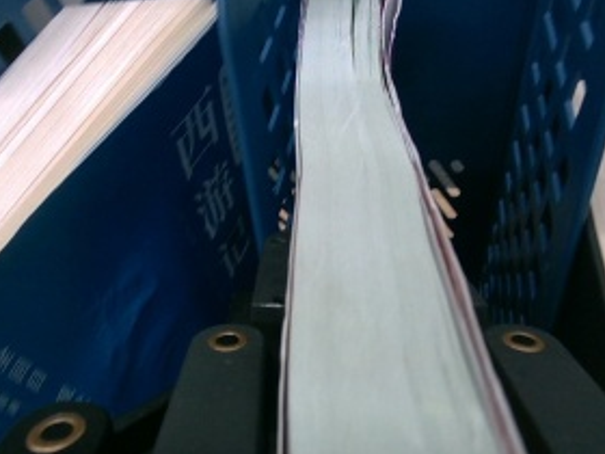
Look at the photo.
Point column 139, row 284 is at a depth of 14.5 centimetres.
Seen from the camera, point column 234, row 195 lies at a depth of 19.5 centimetres.
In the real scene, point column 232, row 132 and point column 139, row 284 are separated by 6.8 centimetres, point to point.
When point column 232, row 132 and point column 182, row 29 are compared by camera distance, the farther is point column 232, row 132.
